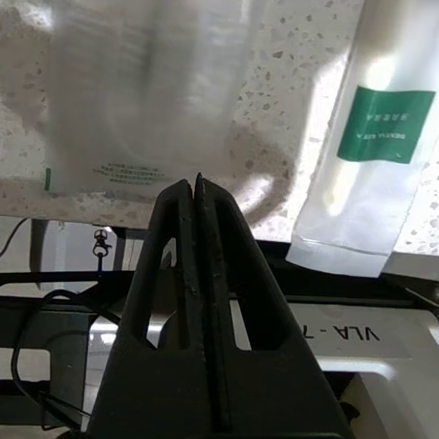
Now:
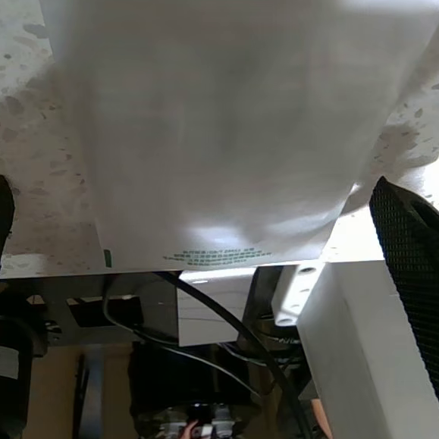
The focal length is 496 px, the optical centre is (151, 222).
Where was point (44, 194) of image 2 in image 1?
[13, 106]
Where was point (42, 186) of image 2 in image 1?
[14, 97]
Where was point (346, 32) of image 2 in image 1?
out of view
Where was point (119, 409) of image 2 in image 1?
out of view
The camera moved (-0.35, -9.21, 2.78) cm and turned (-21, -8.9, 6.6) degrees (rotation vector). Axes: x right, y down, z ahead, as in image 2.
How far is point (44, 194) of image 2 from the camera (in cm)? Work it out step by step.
Match in image 1: (13, 106)
Lens distortion: small
Without the rotation = (13, 106) rotated by (21, 8.9, -6.6) degrees = (53, -90)
Disparity in y = -90 - 194 = -284 px
Pixels from centre = -90 - 222 = -312 px
Depth = (focal length · move down - pixels from centre · move ahead) / disparity = (496 · (-9.21) - (-312) · 2.78) / (-284) = (-4568.16 - (-867.36)) / (-284) = -3700.8 / (-284) = 13.0 cm
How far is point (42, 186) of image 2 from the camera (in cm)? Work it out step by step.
Match in image 1: (14, 97)
Lens distortion: small
Without the rotation = (14, 97) rotated by (21, 8.9, -6.6) degrees = (52, -102)
Disparity in y = -102 - 186 = -288 px
Pixels from centre = -102 - 222 = -324 px
Depth = (focal length · move down - pixels from centre · move ahead) / disparity = (496 · (-9.21) - (-324) · 2.78) / (-288) = (-4568.16 - (-900.72)) / (-288) = -3667.44 / (-288) = 12.7 cm
